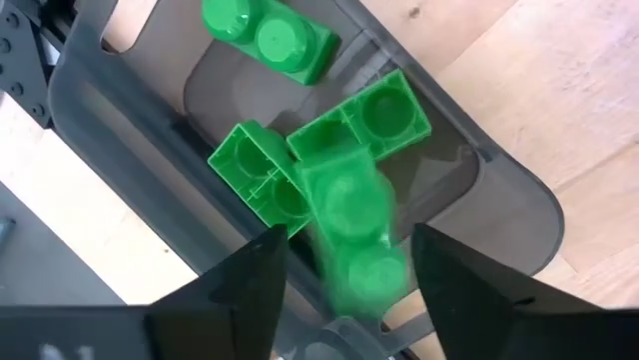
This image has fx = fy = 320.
foreground pick, the blurred green block at (355, 235) vs pixel (615, 303) - The blurred green block at (355, 235)
foreground pick, pixel (470, 271) vs pixel (280, 88) - Pixel (470, 271)
foreground pick, pixel (100, 188) vs pixel (589, 137) - Pixel (589, 137)
foreground pick, pixel (472, 27) vs pixel (48, 280) - Pixel (472, 27)
dist pixel (615, 303) to the blurred green block at (355, 235) - 16.4 centimetres
measured distance pixel (48, 280) to pixel (100, 188) - 14.0 centimetres
pixel (589, 137)–pixel (472, 27) distance - 8.3 centimetres
